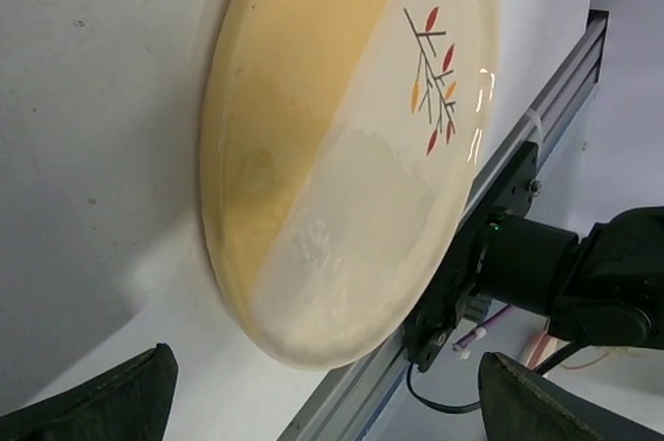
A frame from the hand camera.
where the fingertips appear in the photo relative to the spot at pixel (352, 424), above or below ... above
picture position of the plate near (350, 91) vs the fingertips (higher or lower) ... higher
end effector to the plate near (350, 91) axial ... 10.9 centimetres
